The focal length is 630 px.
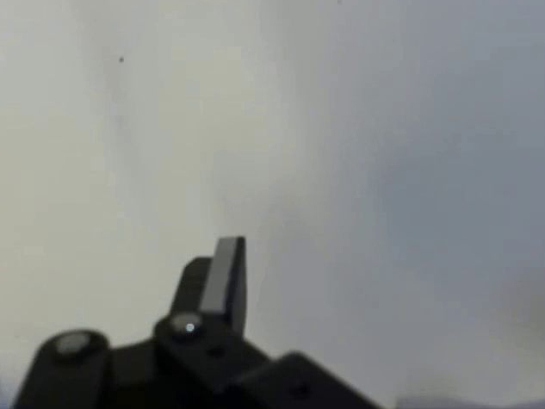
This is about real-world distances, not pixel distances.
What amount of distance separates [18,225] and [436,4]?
16.4 cm

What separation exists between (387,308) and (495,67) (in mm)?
89

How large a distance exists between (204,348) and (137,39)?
13.8 centimetres

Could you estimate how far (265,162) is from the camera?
0.712ft

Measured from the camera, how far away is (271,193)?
219 millimetres

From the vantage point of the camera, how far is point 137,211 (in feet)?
0.742

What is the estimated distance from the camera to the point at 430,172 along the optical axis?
8.28 inches

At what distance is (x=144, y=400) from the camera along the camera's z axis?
0.365 ft

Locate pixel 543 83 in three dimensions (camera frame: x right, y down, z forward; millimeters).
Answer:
(88, -39, 200)

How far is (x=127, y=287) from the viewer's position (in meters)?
0.232

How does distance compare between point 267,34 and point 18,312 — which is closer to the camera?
point 267,34

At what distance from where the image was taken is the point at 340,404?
0.290ft

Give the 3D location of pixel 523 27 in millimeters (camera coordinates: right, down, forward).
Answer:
(80, -56, 198)

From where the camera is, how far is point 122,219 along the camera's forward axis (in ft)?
0.746

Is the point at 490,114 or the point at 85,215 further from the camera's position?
the point at 85,215

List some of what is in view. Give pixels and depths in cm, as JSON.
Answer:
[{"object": "white table", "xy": [348, 96], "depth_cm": 20.9}]

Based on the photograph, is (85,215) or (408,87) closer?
(408,87)

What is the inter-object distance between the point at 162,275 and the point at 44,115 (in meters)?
0.070
